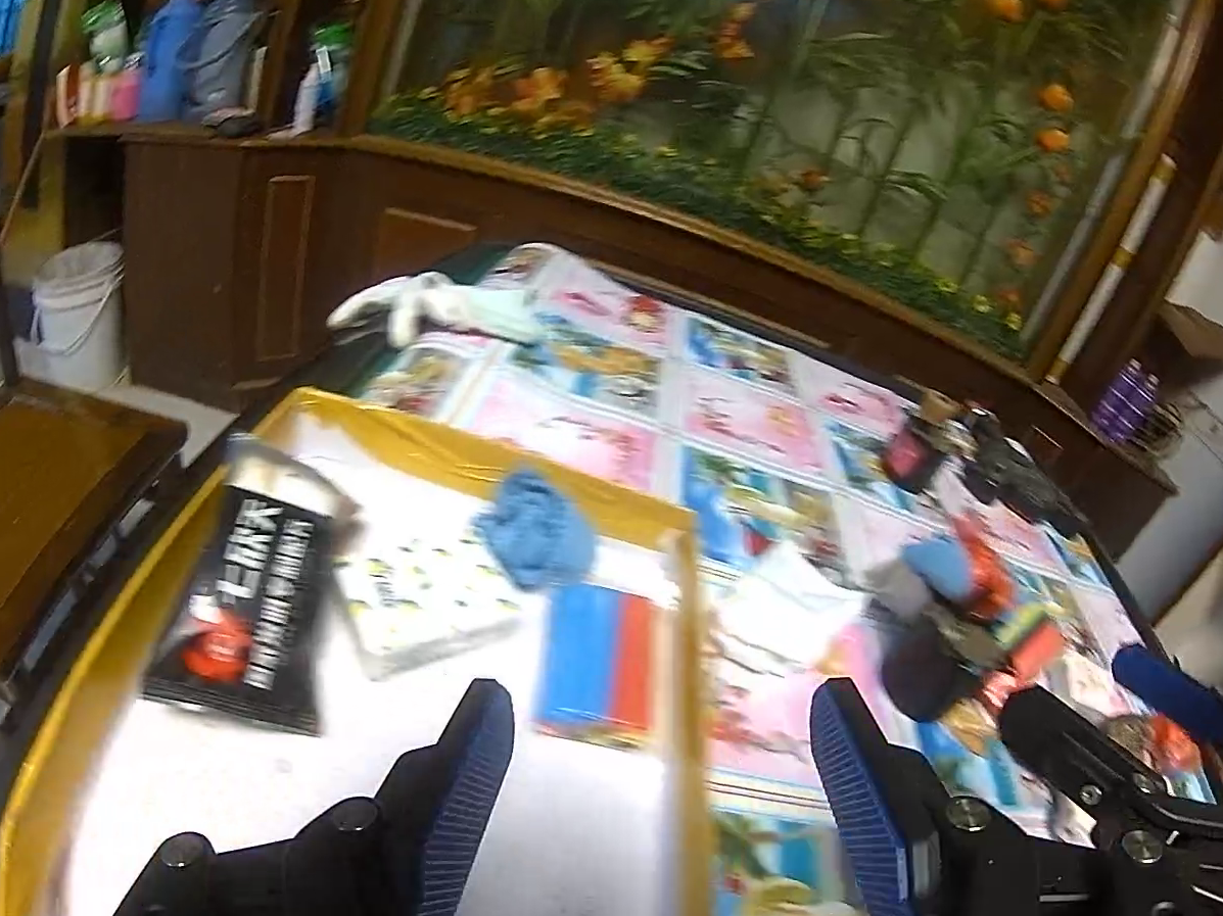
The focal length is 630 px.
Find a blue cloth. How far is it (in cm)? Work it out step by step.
Position in the image: (535, 533)
Edges: (500, 483), (571, 582)
Size in the image = √((571 - 500)² + (582 - 483)²) = 122 px
True size ≈ 6.0 cm
Distance = focal length · true size / size in the image = 630 · 6.0 / 122 = 31.0 cm
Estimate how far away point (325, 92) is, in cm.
104.5
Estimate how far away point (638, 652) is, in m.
0.28
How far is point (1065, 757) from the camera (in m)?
0.12
